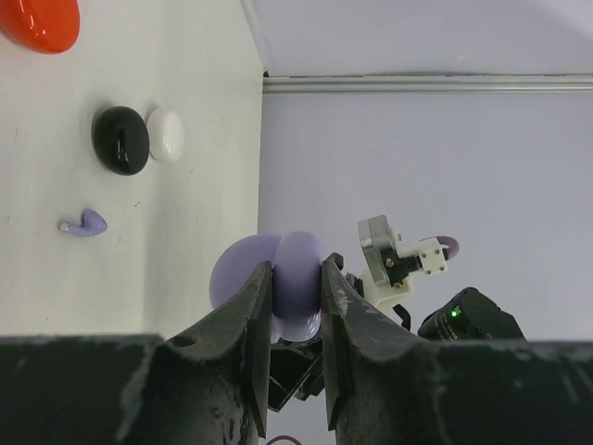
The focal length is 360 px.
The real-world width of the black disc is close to four centimetres.
